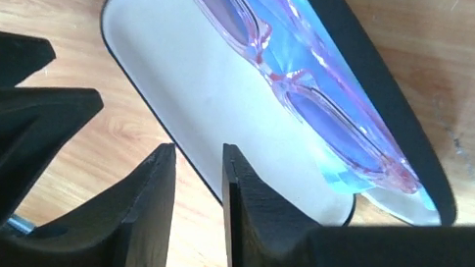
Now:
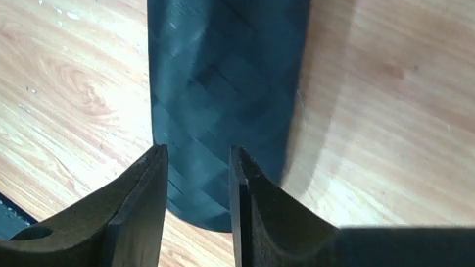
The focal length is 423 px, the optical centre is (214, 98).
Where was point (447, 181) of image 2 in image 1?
out of view
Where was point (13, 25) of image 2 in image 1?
[132, 125]
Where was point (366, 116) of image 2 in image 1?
out of view
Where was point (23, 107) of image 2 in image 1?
hidden
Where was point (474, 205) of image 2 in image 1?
out of view
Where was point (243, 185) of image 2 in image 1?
on the gripper
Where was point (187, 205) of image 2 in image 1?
out of view
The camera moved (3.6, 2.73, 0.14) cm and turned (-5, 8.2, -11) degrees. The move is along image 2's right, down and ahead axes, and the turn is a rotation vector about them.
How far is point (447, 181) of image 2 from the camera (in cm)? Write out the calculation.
In image 1: out of view, so can't triangulate
Depth by eye ~ 17.6 cm
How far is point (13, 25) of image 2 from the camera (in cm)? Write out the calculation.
In image 1: (132, 125)
Lens distortion: small
With the camera's turn undone = (132, 125) rotated by (5, -8.2, 11) degrees = (67, 66)
Parallax in x = 67 - 13 = 54 px
Pixels from centre = 67 - 214 = -147 px
Depth = (focal length * move right - pixels from centre * move ahead) / parallax = (423 * 3.6 - (-147) * 0.14) / 54 = (1522.8 - (-20.58)) / 54 = 1543.38 / 54 = 28.6 cm
